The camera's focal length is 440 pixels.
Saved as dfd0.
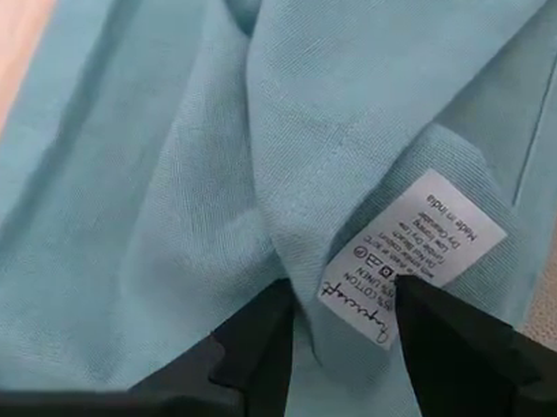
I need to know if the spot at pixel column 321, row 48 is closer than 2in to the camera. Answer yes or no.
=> No.
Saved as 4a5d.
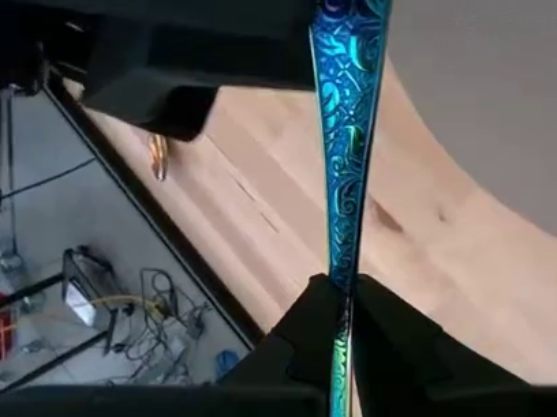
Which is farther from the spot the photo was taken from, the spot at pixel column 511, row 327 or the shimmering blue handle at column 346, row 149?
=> spot at pixel column 511, row 327
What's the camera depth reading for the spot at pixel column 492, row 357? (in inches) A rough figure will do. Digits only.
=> 12
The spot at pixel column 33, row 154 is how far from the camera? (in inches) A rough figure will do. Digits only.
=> 119
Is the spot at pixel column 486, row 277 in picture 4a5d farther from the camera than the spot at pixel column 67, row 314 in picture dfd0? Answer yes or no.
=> Yes.
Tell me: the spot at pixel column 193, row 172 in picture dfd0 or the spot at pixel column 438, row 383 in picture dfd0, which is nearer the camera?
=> spot at pixel column 438, row 383 in picture dfd0
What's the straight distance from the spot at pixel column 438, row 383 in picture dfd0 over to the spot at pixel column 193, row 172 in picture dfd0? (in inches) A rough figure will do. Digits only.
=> 3
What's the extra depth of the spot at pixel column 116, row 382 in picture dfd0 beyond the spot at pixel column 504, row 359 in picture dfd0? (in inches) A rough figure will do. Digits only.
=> 3
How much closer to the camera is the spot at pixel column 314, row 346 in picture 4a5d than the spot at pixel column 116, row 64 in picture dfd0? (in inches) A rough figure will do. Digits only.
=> 4
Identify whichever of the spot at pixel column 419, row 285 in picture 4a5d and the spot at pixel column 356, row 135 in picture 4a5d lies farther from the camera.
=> spot at pixel column 419, row 285 in picture 4a5d
